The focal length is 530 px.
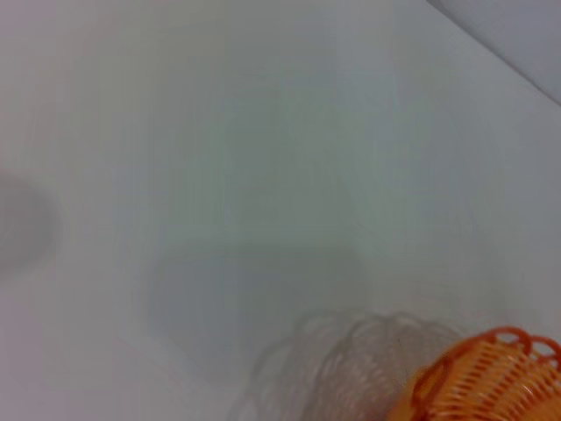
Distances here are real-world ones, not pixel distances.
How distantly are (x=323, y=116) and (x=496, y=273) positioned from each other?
175mm

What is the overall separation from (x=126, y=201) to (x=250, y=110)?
83 millimetres

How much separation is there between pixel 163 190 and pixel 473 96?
0.314m

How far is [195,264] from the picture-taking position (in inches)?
8.03

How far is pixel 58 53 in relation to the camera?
193 mm

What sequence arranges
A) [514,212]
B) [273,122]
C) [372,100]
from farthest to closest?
1. [514,212]
2. [372,100]
3. [273,122]

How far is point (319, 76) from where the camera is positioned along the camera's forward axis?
0.974 feet

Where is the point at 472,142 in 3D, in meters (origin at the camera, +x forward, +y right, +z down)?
(0.403, 0.148, -0.053)

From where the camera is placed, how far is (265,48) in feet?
0.892

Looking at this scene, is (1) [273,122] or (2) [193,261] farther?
(1) [273,122]

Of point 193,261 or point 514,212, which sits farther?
point 514,212

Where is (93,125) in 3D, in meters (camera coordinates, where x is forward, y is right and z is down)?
(0.194, -0.065, -0.031)

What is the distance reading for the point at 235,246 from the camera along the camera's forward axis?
0.220 metres

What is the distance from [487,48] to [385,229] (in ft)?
0.972

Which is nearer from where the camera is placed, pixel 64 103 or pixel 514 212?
pixel 64 103

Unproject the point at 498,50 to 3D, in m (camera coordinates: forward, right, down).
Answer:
(0.509, 0.211, -0.153)

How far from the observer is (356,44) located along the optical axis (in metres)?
0.334

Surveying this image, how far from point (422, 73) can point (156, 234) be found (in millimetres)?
260

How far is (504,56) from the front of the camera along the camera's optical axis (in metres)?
0.517

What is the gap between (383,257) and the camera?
0.286 m

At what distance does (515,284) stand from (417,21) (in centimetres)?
20.6

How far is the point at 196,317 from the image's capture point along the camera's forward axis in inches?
7.76

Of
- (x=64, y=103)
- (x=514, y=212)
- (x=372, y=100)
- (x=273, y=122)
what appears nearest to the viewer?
(x=64, y=103)
